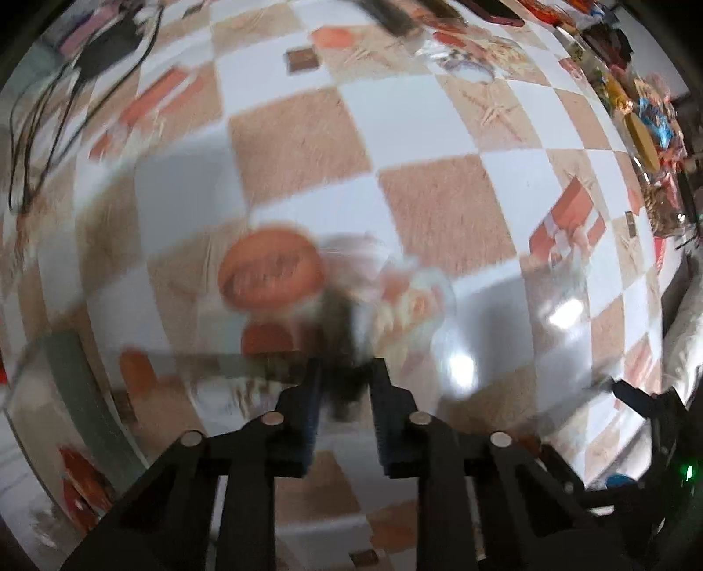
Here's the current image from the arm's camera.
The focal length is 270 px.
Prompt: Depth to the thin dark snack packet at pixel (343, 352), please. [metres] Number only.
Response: 0.133

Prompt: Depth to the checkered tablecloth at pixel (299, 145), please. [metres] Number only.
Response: 0.132

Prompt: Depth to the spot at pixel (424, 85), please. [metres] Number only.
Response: 0.133

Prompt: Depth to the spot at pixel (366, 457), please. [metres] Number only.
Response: 0.143

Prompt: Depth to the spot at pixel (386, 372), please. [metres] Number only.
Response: 0.111

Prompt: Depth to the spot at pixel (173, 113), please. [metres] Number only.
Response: 0.124

